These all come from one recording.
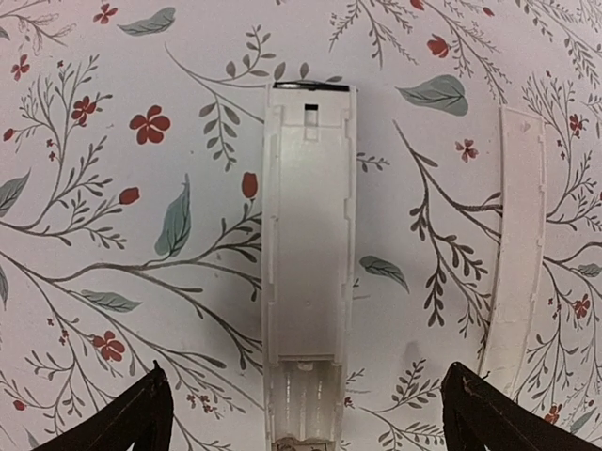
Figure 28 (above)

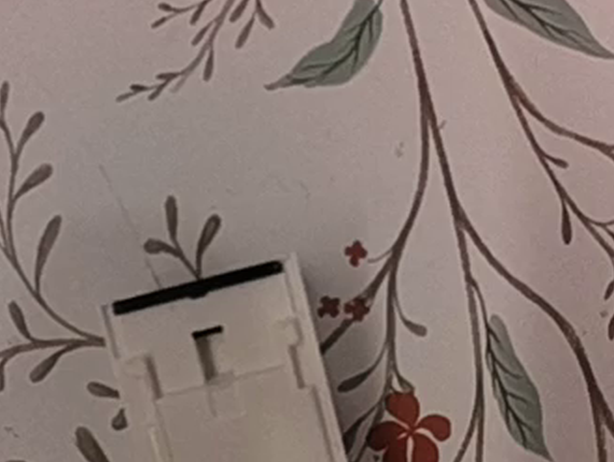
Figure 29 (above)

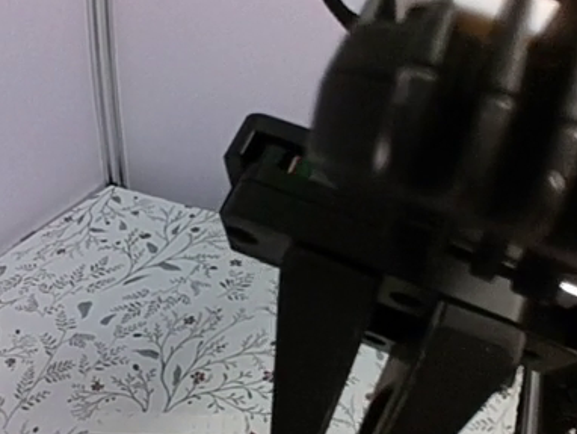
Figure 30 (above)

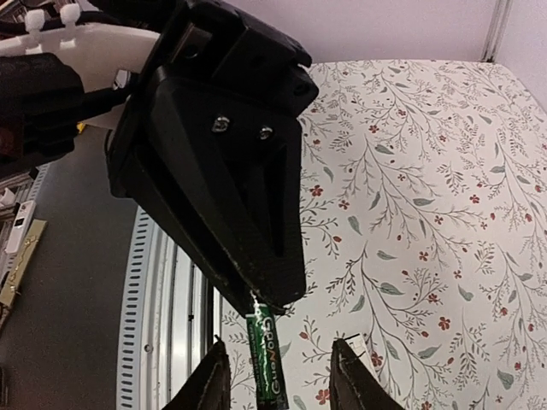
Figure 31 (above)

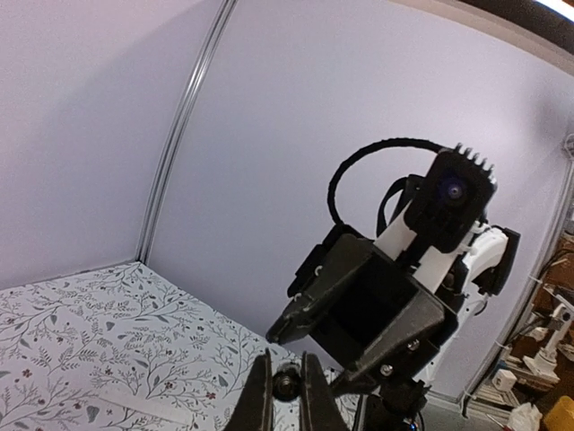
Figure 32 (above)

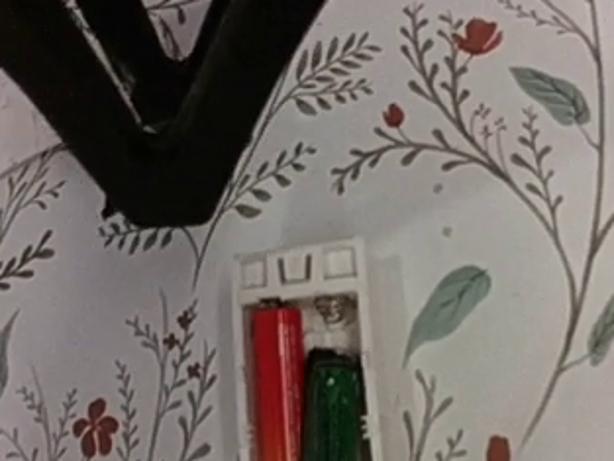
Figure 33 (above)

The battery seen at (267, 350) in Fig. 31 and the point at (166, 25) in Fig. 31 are 11.6 centimeters apart.
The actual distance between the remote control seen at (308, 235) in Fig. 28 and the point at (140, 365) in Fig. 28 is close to 9.4 centimeters.
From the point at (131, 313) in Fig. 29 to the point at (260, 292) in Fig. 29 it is 1.8 centimeters.
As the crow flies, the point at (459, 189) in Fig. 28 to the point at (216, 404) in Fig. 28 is 13.9 centimeters.
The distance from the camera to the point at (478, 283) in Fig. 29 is 11.2 centimeters.
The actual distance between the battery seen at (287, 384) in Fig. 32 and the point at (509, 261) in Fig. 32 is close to 47.7 centimeters.
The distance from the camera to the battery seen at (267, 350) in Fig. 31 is 7.9 centimeters.
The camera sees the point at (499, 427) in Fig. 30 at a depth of 45.7 centimeters.
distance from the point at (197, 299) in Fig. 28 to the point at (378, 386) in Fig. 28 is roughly 8.6 centimeters
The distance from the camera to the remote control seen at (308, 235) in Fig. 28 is 9.7 centimeters.
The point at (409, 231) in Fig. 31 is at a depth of 36.6 centimeters.
